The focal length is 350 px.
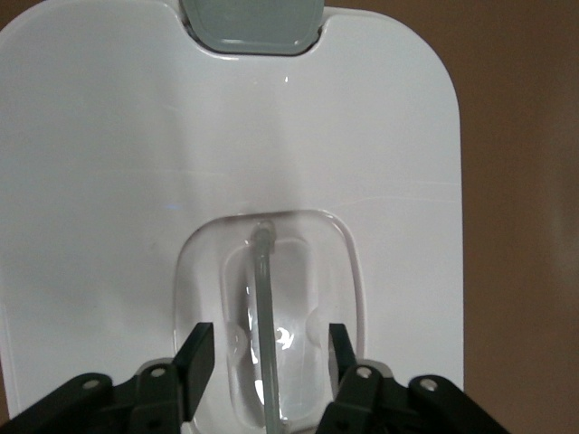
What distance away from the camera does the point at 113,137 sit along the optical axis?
148 mm

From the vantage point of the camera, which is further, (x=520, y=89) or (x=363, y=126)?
(x=520, y=89)

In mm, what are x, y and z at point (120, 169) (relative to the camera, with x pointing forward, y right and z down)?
(150, -74, -22)

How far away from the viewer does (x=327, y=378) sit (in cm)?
18.7

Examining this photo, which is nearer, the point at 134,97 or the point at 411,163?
the point at 134,97

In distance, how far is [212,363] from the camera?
6.40 inches

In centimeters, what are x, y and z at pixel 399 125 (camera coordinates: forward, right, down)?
(18.4, 5.6, -5.0)

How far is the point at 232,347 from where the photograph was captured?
0.561 ft

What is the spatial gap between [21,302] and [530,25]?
521 millimetres

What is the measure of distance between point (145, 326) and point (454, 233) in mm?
170

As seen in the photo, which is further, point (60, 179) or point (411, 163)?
point (411, 163)

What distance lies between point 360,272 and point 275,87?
0.103 meters

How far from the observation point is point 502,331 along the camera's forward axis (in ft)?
1.363

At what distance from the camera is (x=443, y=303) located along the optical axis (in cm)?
20.3

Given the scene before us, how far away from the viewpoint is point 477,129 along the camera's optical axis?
383 millimetres

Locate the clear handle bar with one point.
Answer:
[264,298]

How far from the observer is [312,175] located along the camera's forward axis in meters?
0.174

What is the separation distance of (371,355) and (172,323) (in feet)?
0.354
